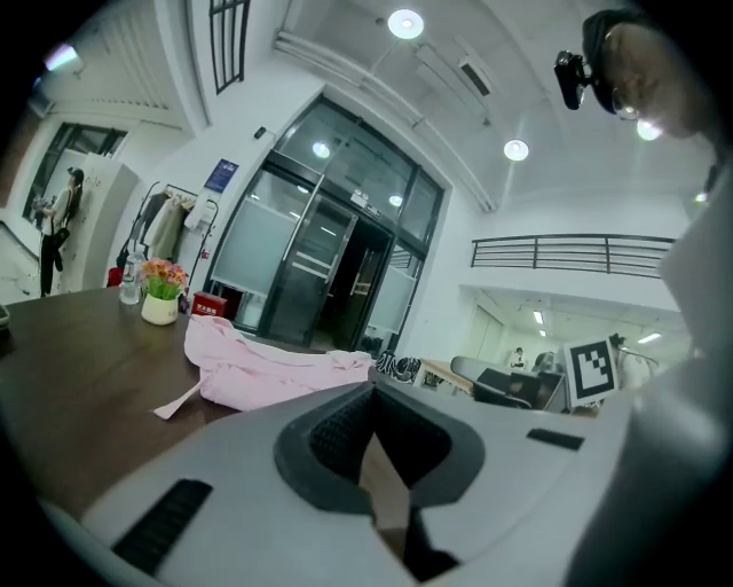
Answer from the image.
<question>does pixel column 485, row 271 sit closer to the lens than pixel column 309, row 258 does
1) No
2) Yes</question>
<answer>1) No</answer>
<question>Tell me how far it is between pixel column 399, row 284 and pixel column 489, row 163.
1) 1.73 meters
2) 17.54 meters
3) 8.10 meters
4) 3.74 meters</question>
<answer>4) 3.74 meters</answer>
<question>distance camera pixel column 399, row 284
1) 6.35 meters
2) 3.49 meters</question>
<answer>2) 3.49 meters</answer>
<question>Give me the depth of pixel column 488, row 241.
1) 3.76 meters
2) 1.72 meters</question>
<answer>1) 3.76 meters</answer>
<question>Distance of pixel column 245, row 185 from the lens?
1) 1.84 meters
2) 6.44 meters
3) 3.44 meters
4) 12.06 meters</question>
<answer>1) 1.84 meters</answer>
